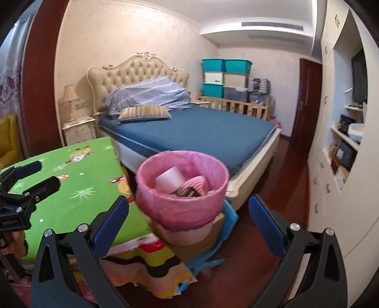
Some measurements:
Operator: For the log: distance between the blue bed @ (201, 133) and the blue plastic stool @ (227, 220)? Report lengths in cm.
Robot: approximately 75.2 centimetres
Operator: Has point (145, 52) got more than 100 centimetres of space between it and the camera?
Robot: yes
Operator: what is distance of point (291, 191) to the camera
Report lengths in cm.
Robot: approximately 138.0 centimetres
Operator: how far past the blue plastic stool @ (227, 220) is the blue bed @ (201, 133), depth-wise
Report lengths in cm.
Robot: approximately 62.3 centimetres
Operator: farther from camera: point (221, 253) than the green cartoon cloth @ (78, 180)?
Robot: yes
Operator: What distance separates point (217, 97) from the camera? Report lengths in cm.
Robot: approximately 317.8 centimetres
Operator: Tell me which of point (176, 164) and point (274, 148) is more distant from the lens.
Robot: point (274, 148)
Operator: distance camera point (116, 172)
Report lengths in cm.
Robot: approximately 37.4 centimetres
